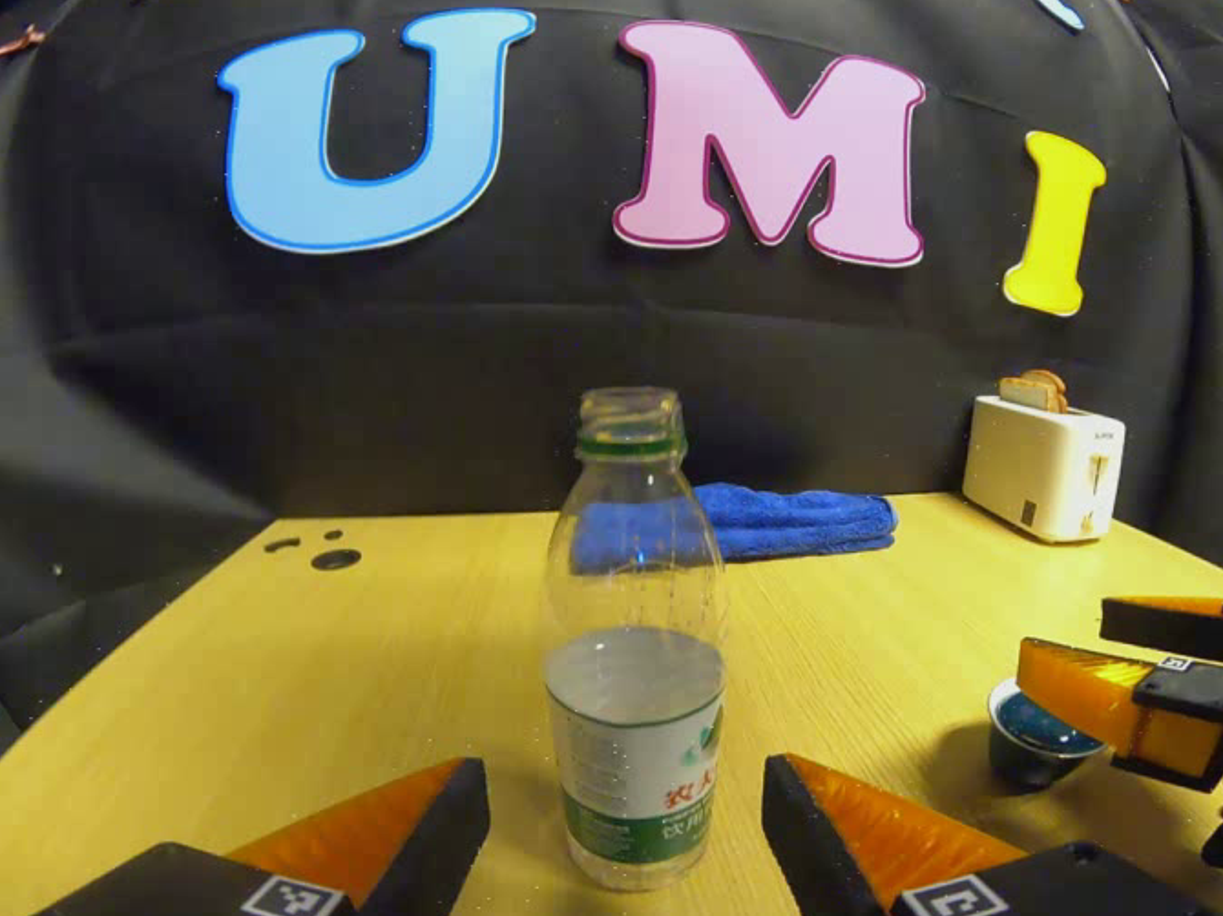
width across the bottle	5 cm
